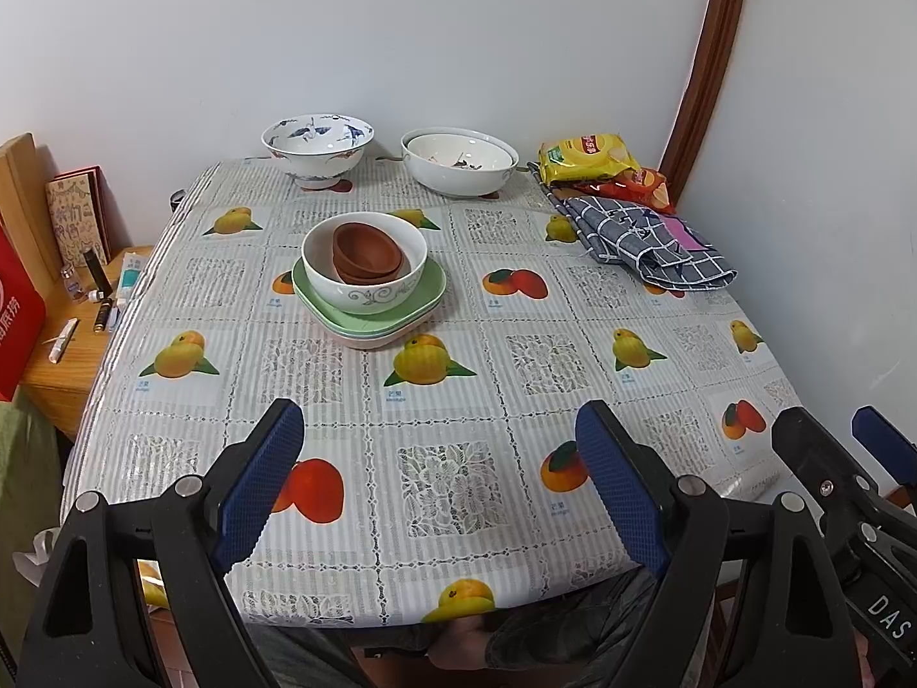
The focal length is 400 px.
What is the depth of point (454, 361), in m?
0.382
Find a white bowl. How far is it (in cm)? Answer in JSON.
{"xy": [344, 296], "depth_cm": 33.8}
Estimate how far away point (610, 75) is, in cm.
64.8
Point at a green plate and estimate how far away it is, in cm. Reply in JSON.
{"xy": [430, 290], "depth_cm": 39.2}
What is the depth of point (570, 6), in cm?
54.7
